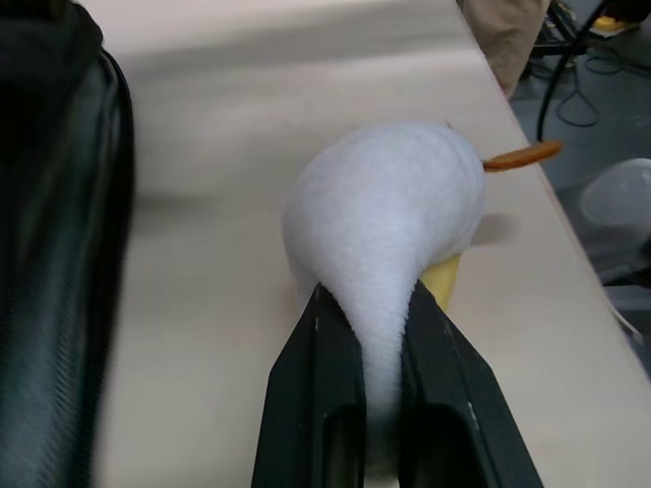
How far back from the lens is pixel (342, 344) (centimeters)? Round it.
6 cm
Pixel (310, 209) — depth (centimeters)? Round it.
8 cm
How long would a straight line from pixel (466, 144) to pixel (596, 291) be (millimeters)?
70 mm
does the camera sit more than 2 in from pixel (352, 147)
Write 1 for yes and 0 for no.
1
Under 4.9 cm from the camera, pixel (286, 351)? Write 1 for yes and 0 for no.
0
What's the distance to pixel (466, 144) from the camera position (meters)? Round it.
0.11 m
